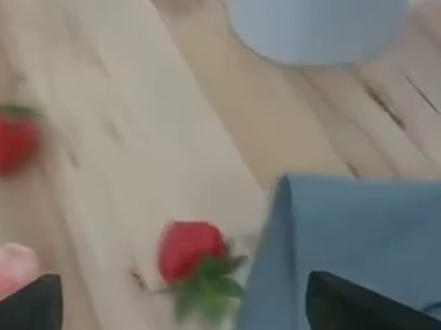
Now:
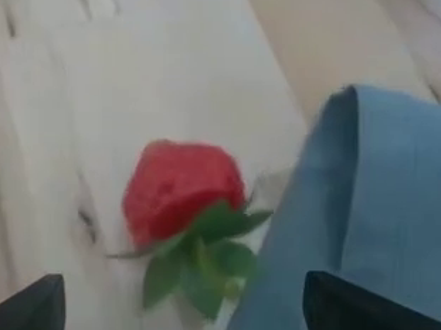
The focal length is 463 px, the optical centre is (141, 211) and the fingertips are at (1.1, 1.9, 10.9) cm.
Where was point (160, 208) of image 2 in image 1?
[176, 262]
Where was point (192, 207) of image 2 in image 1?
[194, 259]
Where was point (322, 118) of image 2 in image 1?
[275, 194]
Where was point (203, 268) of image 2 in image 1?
[208, 295]
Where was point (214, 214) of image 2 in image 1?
[208, 261]
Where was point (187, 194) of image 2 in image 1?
[191, 251]
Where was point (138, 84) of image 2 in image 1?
[156, 186]
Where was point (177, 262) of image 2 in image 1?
[192, 292]
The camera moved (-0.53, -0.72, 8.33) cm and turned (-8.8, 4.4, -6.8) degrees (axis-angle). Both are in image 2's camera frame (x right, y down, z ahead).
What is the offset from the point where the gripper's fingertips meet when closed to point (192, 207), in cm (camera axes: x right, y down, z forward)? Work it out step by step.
In image 1: (194, 259)
Lens distortion: small
Without the rotation = (194, 259) rotated by (8.8, -4.4, 6.8) degrees = (156, 192)
Disparity in x = 156 - 192 = -36 px
Pixels from centre = 156 - 141 = 15 px
Depth = (focal length × move right - pixels from centre × move ahead) / disparity = (463 × (-0.53) - 15 × 8.33) / (-36) = (-245.39 - 124.95) / (-36) = -370.34 / (-36) = 10.3 cm
Right of the camera = (x - centre x) × depth / focal length = (192 - 141) × 10.3 / 463 = 1.1 cm
Down from the camera = (y - centre y) × depth / focal length = (207 - 211) × 10.3 / 463 = -0.1 cm
Offset = (right, down, depth) - fingertips = (1.1, -0.1, 10.3) - (1.1, 1.9, 10.9) = (0.0, -2.0, -0.6) cm
If I closed now, would that point be between the fingertips? no
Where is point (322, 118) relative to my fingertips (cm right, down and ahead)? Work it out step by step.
In image 1: (275, 194)
Lens distortion: small
Without the rotation = (275, 194) rotated by (8.8, -4.4, 6.8) degrees = (244, 137)
Disparity in x = 244 - 322 = -78 px
Pixels from centre = 244 - 141 = 103 px
Depth = (focal length × move right - pixels from centre × move ahead) / disparity = (463 × (-0.53) - 103 × 8.33) / (-78) = (-245.39 - 857.99) / (-78) = -1103.38 / (-78) = 14.1 cm
Right of the camera = (x - centre x) × depth / focal length = (322 - 141) × 14.1 / 463 = 5.5 cm
Down from the camera = (y - centre y) × depth / focal length = (118 - 211) × 14.1 / 463 = -2.8 cm
Offset = (right, down, depth) - fingertips = (5.5, -2.8, 14.1) - (1.1, 1.9, 10.9) = (4.4, -4.7, 3.2) cm
If I closed now, would that point be between the fingertips? no
